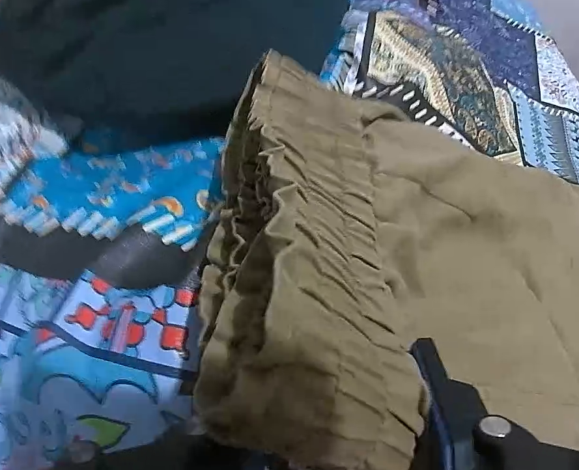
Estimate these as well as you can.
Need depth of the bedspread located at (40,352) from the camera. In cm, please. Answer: Estimated at 12.3 centimetres.
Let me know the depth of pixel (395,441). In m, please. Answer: It's about 0.078 metres away.
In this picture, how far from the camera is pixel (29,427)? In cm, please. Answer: It's about 10.8 centimetres away.
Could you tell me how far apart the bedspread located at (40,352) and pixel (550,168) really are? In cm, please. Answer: Roughly 49.4 centimetres in a straight line.
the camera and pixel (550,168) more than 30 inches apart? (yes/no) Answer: No.
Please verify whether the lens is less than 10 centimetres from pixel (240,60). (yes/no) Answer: No.
